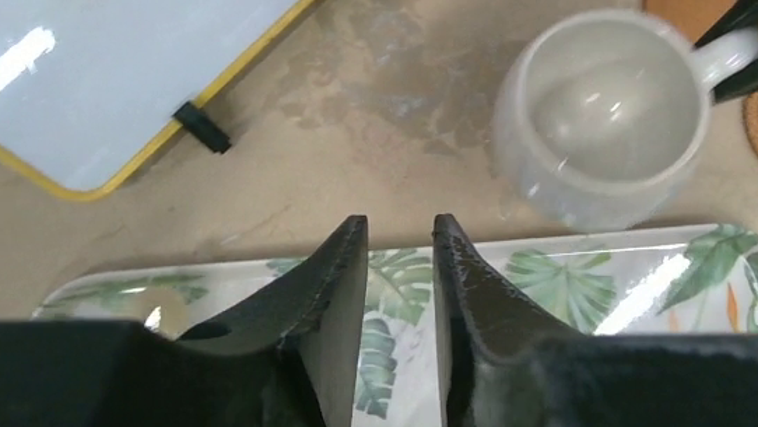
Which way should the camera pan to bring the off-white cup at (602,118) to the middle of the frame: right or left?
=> right
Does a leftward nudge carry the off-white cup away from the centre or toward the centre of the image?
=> toward the centre
